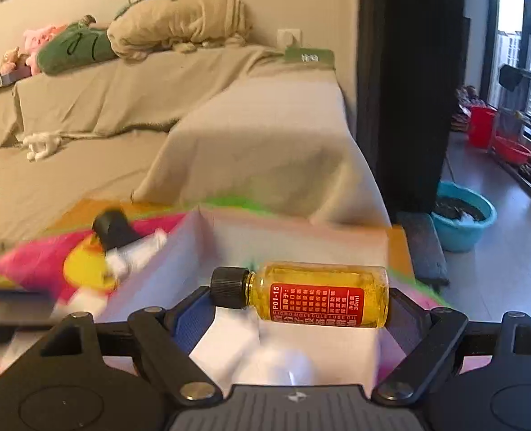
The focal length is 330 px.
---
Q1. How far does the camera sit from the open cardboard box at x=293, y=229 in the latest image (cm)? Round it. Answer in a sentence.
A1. The z-distance from the camera to the open cardboard box at x=293, y=229 in the latest image is 33 cm.

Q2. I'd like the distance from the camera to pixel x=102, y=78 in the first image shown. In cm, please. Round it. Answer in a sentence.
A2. The range from the camera to pixel x=102, y=78 in the first image shown is 102 cm.

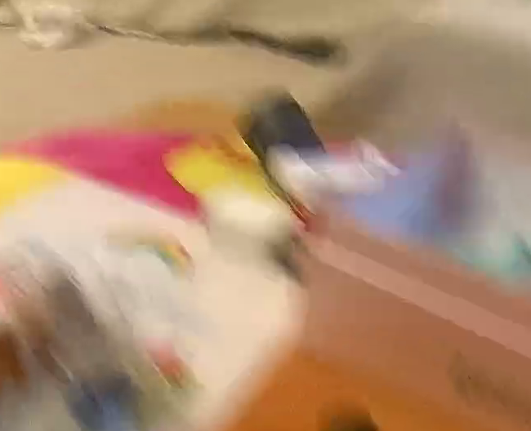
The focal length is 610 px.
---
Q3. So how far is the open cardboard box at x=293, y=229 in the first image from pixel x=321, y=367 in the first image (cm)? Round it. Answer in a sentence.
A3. The estimated distance from pixel x=321, y=367 in the first image to the open cardboard box at x=293, y=229 in the first image is 14 cm.

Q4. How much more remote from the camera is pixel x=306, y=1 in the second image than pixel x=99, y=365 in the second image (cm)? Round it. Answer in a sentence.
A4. Seen from the camera, pixel x=306, y=1 in the second image lies further off than pixel x=99, y=365 in the second image by about 86 cm.

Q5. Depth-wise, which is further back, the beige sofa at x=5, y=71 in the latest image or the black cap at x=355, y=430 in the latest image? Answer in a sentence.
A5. When the beige sofa at x=5, y=71 in the latest image and the black cap at x=355, y=430 in the latest image are compared by camera distance, the farther is the beige sofa.

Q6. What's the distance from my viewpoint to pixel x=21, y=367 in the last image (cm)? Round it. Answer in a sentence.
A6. The distance from the camera to pixel x=21, y=367 in the last image comes out to 24 cm.

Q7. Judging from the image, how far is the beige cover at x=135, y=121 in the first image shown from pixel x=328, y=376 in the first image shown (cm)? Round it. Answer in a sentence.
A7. Measured point to point, the beige cover at x=135, y=121 in the first image shown and pixel x=328, y=376 in the first image shown are 106 cm apart.

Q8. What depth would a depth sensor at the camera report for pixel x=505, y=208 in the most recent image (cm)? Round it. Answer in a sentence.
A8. The estimated depth of pixel x=505, y=208 in the most recent image from the camera is 39 cm.

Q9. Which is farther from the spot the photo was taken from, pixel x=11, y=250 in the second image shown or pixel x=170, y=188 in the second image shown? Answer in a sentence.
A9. Comparing pixel x=170, y=188 in the second image shown and pixel x=11, y=250 in the second image shown, the more distant object is pixel x=170, y=188 in the second image shown.

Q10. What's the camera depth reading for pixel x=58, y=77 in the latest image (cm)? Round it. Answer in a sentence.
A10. The camera sees pixel x=58, y=77 in the latest image at a depth of 90 cm.

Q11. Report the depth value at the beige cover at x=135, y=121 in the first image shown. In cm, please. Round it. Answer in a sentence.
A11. Relative to the camera, the beige cover at x=135, y=121 in the first image shown sits at a depth of 106 cm.

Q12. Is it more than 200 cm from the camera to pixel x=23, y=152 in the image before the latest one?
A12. No.

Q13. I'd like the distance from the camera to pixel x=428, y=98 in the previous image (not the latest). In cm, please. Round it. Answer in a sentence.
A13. Pixel x=428, y=98 in the previous image (not the latest) sits 81 cm from the camera.

